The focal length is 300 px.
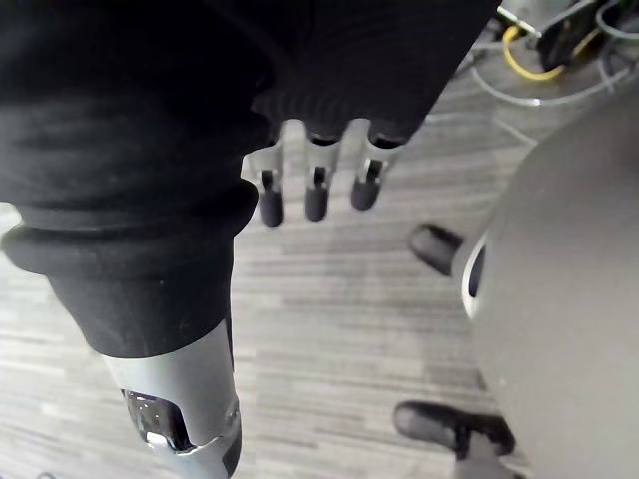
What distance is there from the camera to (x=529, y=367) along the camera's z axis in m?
0.121

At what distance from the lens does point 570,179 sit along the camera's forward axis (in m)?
0.121

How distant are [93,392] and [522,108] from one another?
1209mm

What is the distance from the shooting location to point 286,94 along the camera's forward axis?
0.075m

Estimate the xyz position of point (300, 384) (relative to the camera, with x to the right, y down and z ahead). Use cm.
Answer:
(-2.1, 27.5, 62.1)

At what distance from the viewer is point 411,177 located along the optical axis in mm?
583

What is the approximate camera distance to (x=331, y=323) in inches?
23.70

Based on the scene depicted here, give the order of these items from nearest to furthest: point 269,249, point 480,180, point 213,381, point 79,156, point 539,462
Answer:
1. point 79,156
2. point 213,381
3. point 539,462
4. point 480,180
5. point 269,249

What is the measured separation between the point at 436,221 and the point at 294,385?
43.5 cm

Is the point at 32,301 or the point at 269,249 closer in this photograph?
the point at 269,249

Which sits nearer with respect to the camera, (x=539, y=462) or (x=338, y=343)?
(x=539, y=462)

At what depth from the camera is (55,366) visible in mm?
879

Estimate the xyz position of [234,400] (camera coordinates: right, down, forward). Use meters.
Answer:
(-0.019, 0.037, 0.076)

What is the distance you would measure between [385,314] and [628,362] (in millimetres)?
493

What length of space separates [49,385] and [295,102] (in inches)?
47.05

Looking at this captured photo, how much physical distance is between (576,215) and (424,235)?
0.457 metres

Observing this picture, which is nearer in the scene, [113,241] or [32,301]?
[113,241]

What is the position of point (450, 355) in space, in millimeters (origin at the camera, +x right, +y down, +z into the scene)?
(246, 183, 528)

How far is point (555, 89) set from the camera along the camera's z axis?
0.535 metres

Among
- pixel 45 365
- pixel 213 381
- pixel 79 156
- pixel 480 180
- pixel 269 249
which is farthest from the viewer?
pixel 45 365

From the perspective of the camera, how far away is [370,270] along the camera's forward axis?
22.85 inches

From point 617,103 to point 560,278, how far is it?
0.295 ft

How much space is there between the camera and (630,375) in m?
0.085
